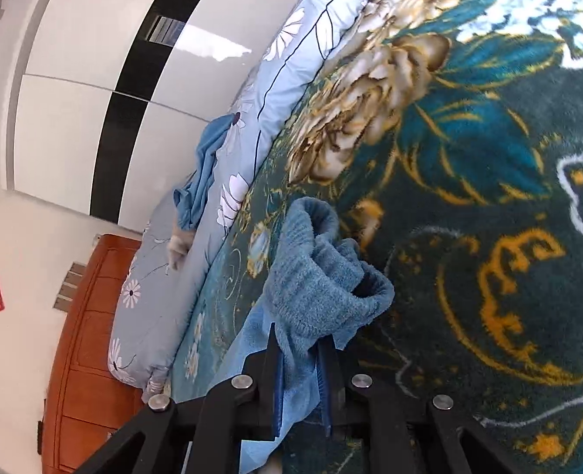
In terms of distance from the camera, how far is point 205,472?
3.6 cm

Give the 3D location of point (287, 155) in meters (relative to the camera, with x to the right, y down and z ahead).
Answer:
(-0.006, -0.108, 0.344)

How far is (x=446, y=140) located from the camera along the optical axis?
120 millimetres

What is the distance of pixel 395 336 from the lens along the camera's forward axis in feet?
0.371

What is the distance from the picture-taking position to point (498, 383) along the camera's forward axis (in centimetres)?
6.2

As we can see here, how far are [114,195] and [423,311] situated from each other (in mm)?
2266

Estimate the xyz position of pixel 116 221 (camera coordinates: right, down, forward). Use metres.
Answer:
(-1.499, -0.168, 1.929)

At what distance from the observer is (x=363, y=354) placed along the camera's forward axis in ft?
0.414

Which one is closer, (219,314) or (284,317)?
(284,317)

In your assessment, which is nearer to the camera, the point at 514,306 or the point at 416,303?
the point at 514,306

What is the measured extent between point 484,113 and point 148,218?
7.378ft

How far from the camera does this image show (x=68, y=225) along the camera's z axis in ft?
5.407

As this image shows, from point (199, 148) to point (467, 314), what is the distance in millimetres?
752

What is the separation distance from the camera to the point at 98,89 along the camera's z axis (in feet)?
4.090

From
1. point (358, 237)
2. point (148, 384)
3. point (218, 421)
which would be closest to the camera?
point (218, 421)

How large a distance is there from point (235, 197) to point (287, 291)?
386 millimetres

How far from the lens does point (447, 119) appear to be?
0.399 feet
